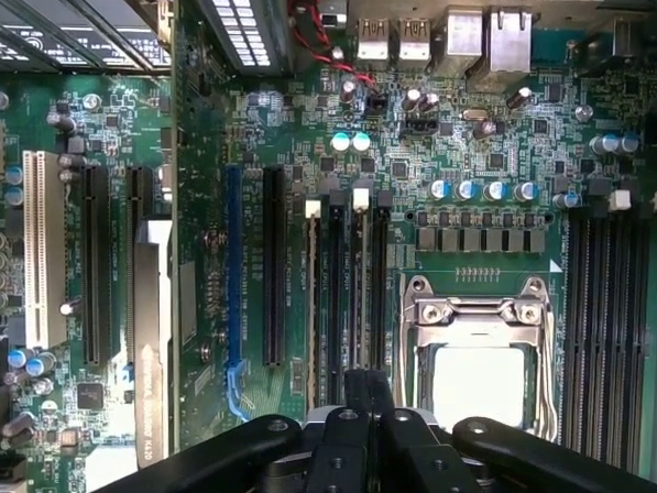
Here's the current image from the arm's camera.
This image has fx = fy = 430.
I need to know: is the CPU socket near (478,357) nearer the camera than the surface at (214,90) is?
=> No
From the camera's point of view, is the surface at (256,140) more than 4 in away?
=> Yes
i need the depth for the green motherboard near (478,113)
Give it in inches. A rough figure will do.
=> ~8 in
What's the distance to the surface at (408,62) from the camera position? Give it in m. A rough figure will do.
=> ~0.19 m
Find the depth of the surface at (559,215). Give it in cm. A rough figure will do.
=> ~20 cm
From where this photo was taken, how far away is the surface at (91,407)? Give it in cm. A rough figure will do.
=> ~20 cm
